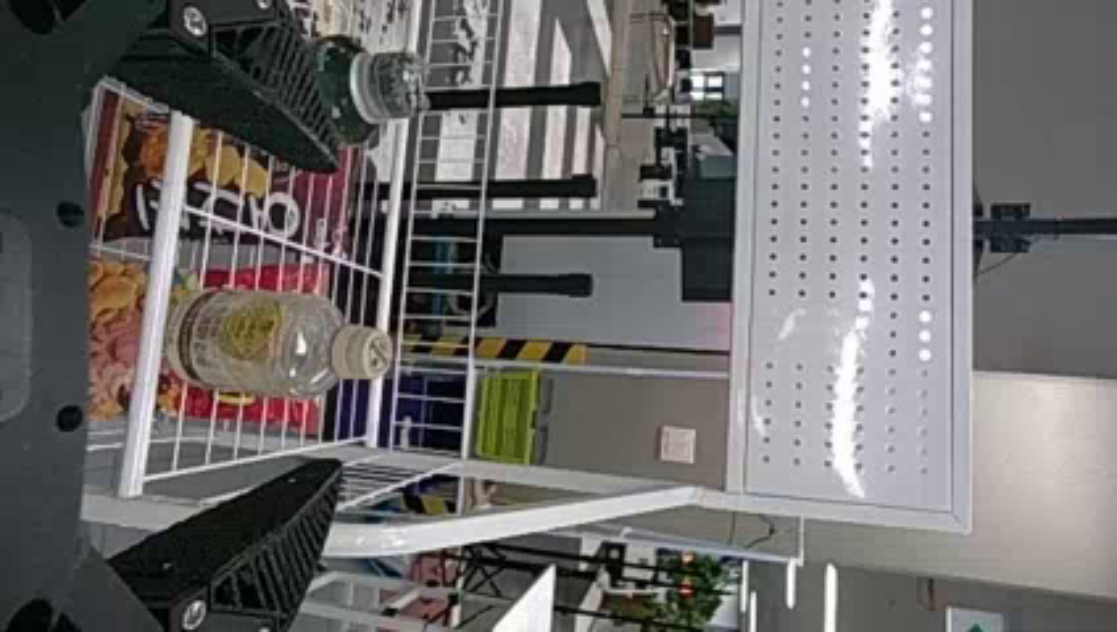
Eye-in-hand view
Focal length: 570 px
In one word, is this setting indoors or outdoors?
Indoors
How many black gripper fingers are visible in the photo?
Two black gripper fingers are visible.
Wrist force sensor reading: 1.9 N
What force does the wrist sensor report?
1.9 N
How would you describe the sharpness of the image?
Somewhat blurry and low in detail.
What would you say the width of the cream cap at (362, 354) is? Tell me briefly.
Edge to edge, the cream cap at (362, 354) spans 3.2 centimetres.
